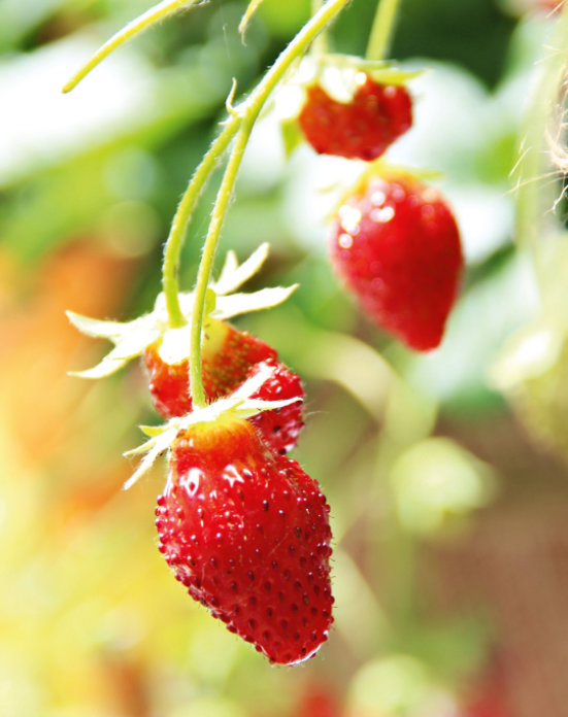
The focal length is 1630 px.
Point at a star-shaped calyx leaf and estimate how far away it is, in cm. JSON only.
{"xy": [180, 336], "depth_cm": 12.6}
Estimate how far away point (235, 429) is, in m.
0.120
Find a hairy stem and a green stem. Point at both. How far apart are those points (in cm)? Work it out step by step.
Hairy stem: at (185, 220), depth ~ 11.7 cm
Green stem: at (208, 264), depth ~ 11.0 cm
Offset across the image ~ 0.4 cm
Depth offset = 11.7 - 11.0 = 0.7 cm
Distance = sqrt(offset across the image**2 + depth offset**2) = sqrt(0.4**2 + 0.7**2) = 0.8 cm
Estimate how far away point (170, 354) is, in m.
0.125
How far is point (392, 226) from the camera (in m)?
0.146
